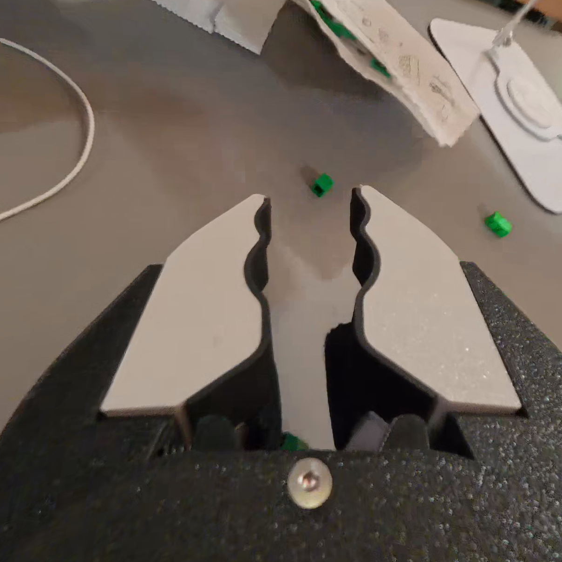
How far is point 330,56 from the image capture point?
25.3 cm

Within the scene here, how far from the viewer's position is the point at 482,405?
6.4 cm

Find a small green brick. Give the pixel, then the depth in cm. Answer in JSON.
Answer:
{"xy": [322, 185], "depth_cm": 20.0}

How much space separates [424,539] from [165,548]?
3.1cm

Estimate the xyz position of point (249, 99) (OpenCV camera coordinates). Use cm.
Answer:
(-1.8, -10.9, 21.1)

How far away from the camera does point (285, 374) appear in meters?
0.17

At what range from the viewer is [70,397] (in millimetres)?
72

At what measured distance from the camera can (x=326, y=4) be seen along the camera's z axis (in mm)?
193

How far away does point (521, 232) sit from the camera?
268 mm

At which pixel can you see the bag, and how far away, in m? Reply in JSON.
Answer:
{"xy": [391, 53], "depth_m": 0.202}

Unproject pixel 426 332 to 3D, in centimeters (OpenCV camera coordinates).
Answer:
(3.0, 1.0, 7.5)

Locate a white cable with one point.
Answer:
(90, 125)

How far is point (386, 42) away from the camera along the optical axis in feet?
0.68

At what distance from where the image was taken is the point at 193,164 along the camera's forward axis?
7.25 inches
